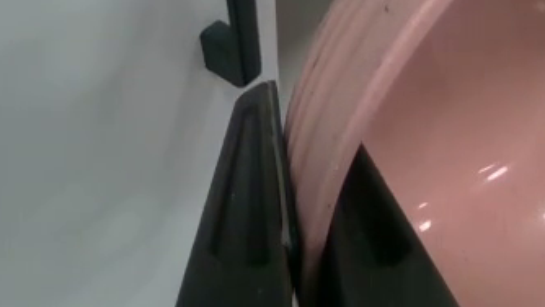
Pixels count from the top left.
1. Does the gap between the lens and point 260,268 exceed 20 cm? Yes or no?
No
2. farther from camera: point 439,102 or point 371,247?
Point 439,102
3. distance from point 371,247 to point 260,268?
1.8 cm
